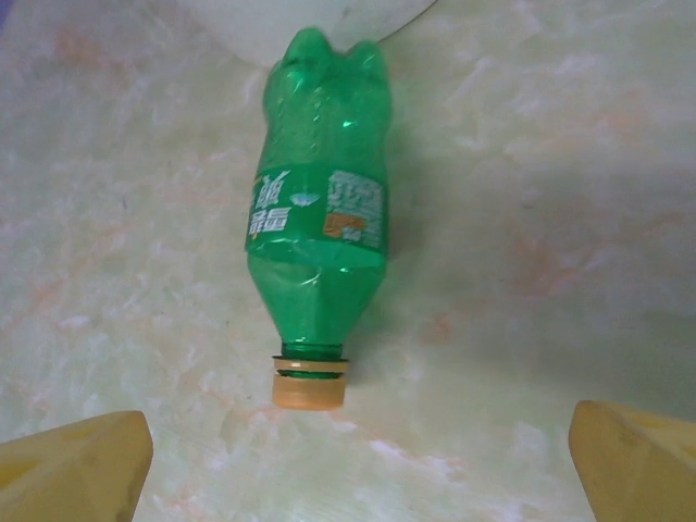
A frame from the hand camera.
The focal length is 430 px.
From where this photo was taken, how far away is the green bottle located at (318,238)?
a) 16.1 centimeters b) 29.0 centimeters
a

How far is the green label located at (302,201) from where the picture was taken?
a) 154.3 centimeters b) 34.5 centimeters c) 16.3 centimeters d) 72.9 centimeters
c

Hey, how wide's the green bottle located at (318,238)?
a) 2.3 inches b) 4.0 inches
a

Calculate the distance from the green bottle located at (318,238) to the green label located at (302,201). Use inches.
0.6 inches

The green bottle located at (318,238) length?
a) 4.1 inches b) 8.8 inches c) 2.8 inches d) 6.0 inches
d

